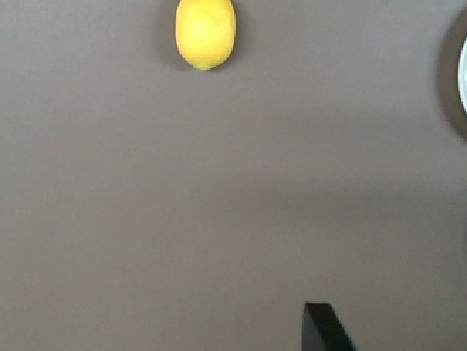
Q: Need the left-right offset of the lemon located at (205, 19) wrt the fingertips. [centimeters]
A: The side-to-side move that centers the gripper on the lemon located at (205, 19) is 3.8cm to the right.
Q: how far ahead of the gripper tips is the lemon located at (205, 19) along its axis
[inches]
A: The fingertips would come level with the lemon located at (205, 19) after a forward move of 15.7in.
